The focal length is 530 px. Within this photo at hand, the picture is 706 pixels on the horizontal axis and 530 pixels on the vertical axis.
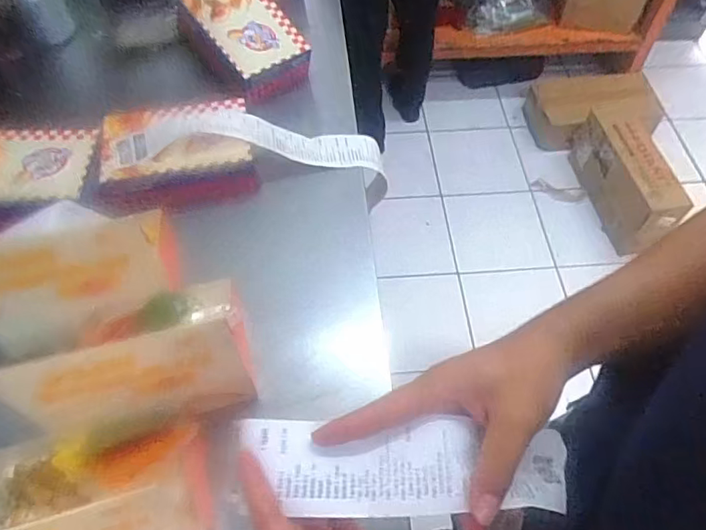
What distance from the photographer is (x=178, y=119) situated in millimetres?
615

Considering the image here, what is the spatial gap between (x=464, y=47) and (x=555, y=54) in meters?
0.312

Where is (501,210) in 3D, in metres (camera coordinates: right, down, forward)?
(0.473, -0.173, 1.689)

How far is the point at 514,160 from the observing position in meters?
1.790

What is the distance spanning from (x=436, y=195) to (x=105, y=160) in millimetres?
1257

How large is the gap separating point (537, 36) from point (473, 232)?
29.04 inches

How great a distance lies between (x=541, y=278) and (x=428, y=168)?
1.665 ft

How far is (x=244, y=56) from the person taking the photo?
26.49 inches

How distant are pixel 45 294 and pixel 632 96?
1918 mm

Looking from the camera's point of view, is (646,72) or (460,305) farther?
(646,72)

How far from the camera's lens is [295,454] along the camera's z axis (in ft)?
1.057

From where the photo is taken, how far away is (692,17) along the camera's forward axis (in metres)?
2.109

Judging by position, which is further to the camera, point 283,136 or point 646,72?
point 646,72

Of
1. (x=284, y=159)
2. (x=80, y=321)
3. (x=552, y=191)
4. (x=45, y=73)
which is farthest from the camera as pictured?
(x=552, y=191)

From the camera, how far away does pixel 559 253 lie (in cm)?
157.7

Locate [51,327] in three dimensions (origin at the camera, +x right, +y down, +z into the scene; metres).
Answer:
(-0.270, 0.056, 0.476)

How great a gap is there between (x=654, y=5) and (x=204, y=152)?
172.4cm

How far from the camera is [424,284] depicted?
5.027ft

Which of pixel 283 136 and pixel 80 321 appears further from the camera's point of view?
pixel 283 136

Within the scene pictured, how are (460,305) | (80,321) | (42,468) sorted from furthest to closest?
(460,305)
(80,321)
(42,468)

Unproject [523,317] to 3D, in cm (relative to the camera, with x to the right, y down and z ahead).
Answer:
(49.8, 15.4, 155.3)

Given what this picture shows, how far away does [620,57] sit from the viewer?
181.8cm

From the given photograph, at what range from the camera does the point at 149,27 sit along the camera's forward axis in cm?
71.6
